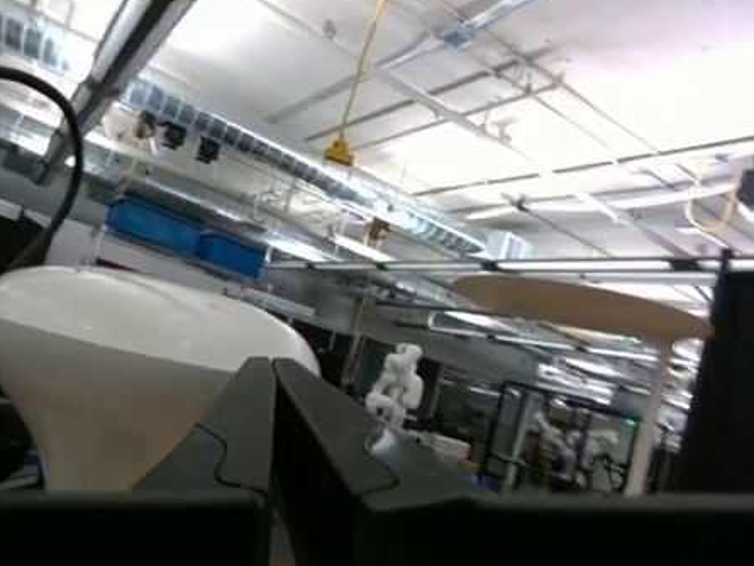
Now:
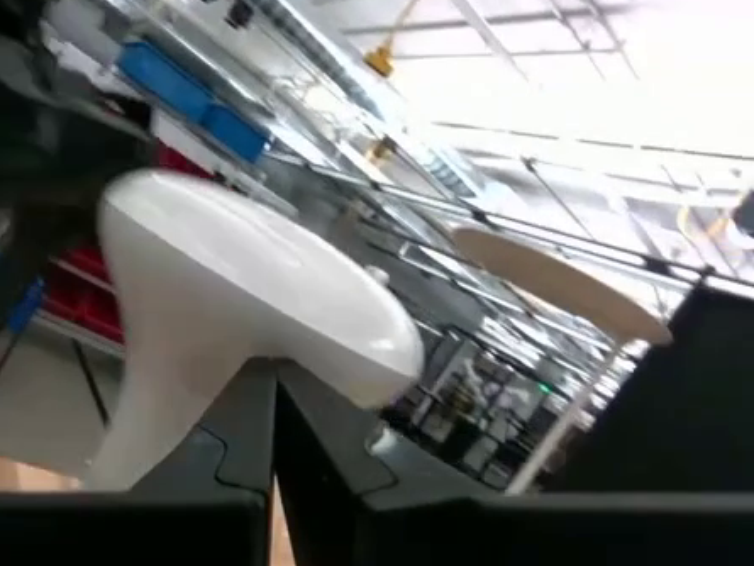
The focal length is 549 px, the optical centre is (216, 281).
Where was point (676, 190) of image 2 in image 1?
[672, 189]
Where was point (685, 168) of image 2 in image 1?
[670, 167]
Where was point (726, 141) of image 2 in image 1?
[696, 132]
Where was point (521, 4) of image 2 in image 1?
[453, 72]
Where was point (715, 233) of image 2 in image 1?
[730, 217]
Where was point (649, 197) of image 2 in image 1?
[650, 203]
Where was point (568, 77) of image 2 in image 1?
[523, 119]
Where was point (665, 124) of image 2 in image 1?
[631, 134]
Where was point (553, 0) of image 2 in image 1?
[481, 61]
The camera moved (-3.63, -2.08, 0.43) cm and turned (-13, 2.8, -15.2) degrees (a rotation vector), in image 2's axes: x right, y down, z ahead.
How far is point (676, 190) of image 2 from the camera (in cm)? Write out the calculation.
Match in image 1: (672, 189)
Lens distortion: small
With the camera's turn undone = (672, 189) rotated by (13, -2.8, 15.2) degrees = (669, 185)
Shift in x = 669 - 676 = -7 px, too small to triangulate
Estimated depth: about 335.2 cm
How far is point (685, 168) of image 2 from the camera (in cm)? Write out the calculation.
Match in image 1: (670, 167)
Lens distortion: small
With the camera's turn undone = (670, 167) rotated by (13, -2.8, 15.2) degrees = (677, 163)
Shift in x = 677 - 685 = -8 px, too small to triangulate
Estimated depth: about 316.5 cm
